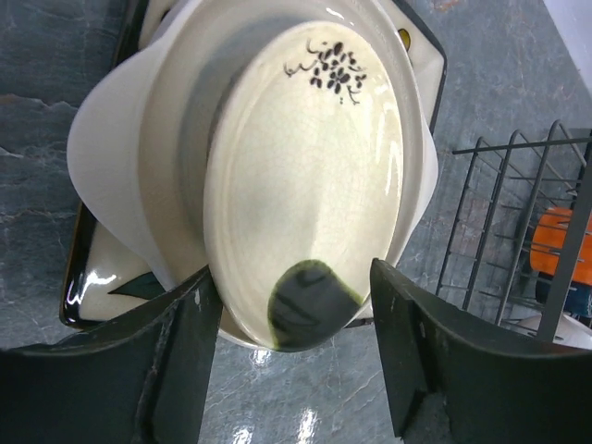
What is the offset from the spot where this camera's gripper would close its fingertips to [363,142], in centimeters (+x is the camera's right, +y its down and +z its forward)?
(3.0, -5.6, 1.7)

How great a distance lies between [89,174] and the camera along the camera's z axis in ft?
0.364

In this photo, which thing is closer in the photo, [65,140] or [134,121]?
[134,121]

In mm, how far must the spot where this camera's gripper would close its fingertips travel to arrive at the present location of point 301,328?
26

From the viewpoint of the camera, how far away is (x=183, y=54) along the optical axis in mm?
129

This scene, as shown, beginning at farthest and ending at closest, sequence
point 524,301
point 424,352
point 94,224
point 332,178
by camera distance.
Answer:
1. point 524,301
2. point 332,178
3. point 94,224
4. point 424,352

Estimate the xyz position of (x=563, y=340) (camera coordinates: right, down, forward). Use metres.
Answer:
(0.303, 0.135, 0.413)

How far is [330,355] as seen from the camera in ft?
0.904

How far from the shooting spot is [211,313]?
126 mm

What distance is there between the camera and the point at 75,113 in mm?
143

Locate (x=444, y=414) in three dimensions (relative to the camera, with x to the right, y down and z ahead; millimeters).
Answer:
(29, 39, 73)

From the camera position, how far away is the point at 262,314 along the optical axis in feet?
0.450

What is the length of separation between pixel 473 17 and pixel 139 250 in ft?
1.110

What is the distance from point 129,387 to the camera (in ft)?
0.218

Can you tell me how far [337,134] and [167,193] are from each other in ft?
0.242

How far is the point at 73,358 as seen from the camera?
51mm

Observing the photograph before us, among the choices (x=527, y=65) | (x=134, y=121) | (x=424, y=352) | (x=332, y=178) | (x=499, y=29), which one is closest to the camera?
(x=424, y=352)

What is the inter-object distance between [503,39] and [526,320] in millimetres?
339

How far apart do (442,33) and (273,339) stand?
27.8 centimetres

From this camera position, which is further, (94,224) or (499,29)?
(499,29)

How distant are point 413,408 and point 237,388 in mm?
156

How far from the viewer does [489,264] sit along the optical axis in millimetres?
431

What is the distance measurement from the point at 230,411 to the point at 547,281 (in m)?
0.465

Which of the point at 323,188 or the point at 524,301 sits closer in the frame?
the point at 323,188

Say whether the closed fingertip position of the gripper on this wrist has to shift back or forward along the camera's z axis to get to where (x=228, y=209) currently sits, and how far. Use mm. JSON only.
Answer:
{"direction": "back", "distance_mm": 28}

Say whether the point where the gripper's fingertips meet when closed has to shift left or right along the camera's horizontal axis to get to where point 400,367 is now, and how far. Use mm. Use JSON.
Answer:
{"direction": "right", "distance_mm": 30}

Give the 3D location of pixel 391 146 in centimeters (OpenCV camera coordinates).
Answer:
(4.4, -3.7, 17.5)
